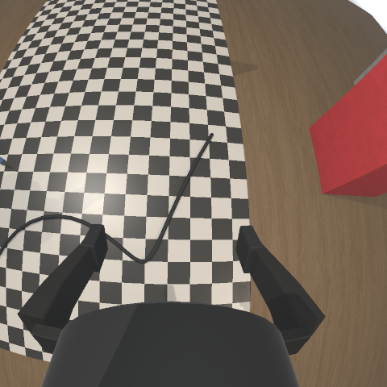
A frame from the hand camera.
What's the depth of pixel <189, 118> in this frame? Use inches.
15 in
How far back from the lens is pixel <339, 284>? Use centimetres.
117 cm
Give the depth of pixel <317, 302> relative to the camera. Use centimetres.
112 cm
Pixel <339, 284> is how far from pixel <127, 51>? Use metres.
1.55 m
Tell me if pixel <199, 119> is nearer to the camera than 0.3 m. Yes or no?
no
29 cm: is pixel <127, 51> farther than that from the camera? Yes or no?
yes
